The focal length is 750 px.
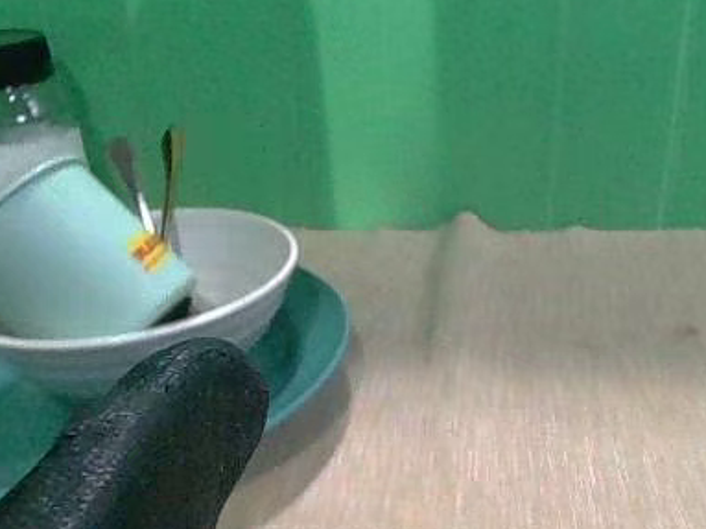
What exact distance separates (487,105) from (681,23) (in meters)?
0.134

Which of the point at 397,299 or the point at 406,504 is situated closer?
the point at 406,504

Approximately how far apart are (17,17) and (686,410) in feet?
1.663

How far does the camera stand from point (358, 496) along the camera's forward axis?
30.0 centimetres

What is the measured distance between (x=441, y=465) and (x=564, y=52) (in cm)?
30.6

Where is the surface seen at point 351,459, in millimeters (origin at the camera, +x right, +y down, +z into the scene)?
(0, 84, 321)

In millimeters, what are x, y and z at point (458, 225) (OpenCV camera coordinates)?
(75, -27, 531)

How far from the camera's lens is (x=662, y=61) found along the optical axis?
48.4cm

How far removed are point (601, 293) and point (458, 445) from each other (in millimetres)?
171

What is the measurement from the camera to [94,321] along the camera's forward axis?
0.326 metres

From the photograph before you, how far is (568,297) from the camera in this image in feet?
1.450

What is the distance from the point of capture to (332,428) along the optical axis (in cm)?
34.3

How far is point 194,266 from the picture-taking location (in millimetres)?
429

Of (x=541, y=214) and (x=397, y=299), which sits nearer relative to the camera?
(x=397, y=299)

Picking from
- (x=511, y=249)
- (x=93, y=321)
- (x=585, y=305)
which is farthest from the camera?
(x=511, y=249)

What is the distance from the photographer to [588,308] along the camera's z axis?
428mm

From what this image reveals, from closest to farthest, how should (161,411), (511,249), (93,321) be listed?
(161,411) < (93,321) < (511,249)

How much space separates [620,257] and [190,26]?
0.329m

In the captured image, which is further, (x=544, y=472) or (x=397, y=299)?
(x=397, y=299)

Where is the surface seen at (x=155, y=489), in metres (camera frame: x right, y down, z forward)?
(-0.019, 0.021, 0.072)

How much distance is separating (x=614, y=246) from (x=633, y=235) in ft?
0.079

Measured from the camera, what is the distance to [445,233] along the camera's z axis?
1.755 feet

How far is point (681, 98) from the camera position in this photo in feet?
1.609
